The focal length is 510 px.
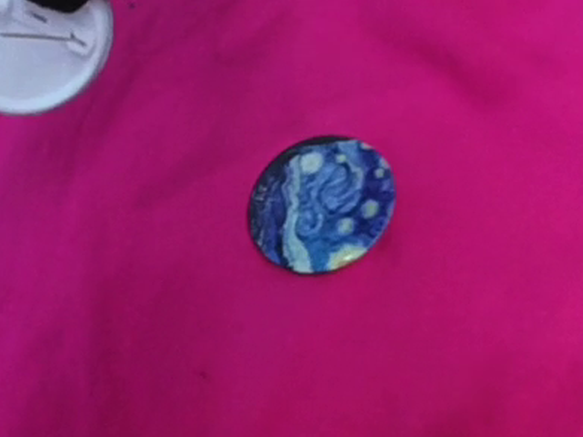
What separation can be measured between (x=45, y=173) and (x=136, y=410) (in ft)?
0.329

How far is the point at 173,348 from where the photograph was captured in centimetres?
13.9

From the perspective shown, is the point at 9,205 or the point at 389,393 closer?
the point at 389,393

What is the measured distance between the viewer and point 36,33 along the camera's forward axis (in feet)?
0.331

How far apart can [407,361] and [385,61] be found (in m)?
0.100

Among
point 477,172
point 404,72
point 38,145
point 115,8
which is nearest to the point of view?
point 477,172

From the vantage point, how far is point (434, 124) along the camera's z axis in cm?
15.0

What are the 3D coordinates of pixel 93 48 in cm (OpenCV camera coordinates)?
(-4.7, -3.9, 11.0)

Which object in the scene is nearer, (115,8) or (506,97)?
(506,97)

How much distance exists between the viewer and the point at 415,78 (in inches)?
6.31

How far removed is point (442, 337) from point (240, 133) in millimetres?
92

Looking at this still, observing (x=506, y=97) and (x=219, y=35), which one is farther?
(x=219, y=35)

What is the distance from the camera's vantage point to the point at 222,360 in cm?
13.4

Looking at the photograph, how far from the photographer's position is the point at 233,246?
0.149m

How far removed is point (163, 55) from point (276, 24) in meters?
0.047

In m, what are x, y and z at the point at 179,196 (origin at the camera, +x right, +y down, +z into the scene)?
(-0.036, -0.007, 0.161)

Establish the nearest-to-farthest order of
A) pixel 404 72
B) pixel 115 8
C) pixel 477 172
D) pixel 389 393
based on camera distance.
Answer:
pixel 389 393, pixel 477 172, pixel 404 72, pixel 115 8

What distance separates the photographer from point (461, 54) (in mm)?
160

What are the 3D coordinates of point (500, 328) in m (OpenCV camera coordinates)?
(0.053, 0.028, 0.120)

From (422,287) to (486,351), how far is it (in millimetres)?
24

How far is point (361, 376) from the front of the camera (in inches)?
4.86

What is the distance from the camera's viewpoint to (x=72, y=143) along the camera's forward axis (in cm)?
18.6

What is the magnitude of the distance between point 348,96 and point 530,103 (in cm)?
5.9
